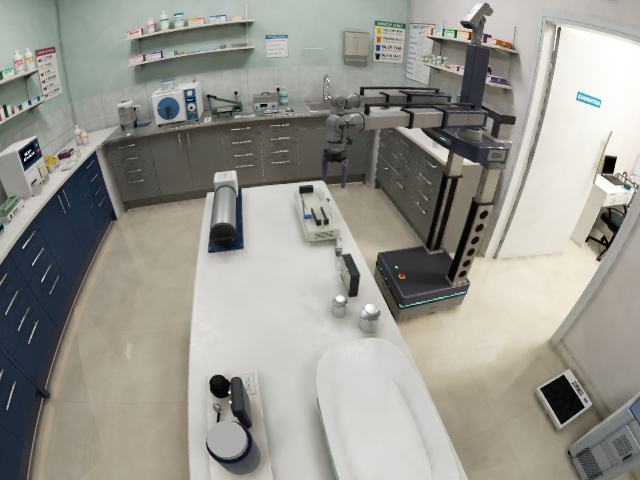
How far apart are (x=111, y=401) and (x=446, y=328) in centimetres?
229.8

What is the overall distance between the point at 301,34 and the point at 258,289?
3.126m

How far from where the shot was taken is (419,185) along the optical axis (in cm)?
263.5

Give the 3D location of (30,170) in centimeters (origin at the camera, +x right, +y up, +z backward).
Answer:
(-225.0, 54.0, -170.0)

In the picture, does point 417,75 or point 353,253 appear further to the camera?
point 417,75

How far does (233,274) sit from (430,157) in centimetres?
187.1

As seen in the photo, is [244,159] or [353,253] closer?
[353,253]

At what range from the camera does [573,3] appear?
1145mm

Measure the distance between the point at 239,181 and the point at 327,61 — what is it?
68.38 inches

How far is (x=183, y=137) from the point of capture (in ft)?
9.598

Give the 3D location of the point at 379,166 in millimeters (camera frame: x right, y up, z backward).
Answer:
(666, 822, -3449)

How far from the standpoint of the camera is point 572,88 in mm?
1686

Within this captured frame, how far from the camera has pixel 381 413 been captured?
72.5 centimetres

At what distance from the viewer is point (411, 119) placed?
118.3 centimetres

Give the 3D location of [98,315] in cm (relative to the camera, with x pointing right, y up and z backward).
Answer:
(-175.0, -59.7, -203.9)

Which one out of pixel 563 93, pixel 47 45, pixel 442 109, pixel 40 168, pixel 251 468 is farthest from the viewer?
pixel 47 45

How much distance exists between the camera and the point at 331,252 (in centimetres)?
134.2

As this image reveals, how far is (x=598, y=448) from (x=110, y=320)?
3324 millimetres

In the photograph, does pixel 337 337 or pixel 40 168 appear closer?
pixel 337 337

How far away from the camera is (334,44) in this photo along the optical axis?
319.2 cm

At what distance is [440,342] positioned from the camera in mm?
1972

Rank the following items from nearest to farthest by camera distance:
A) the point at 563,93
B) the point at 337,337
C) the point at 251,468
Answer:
the point at 251,468
the point at 337,337
the point at 563,93

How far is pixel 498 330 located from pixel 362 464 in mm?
1863
